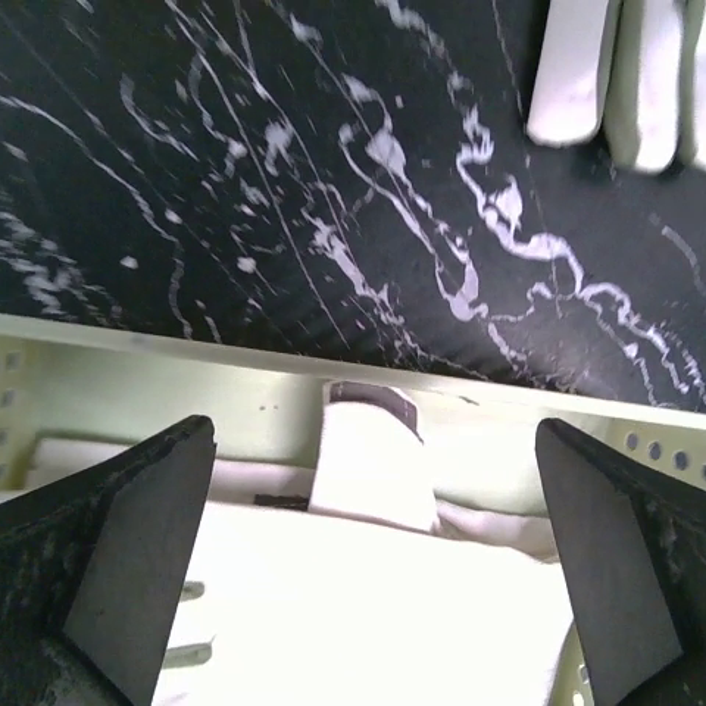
Do you know how far the fingertips are from the glove at <359, 589>?
13.1 centimeters

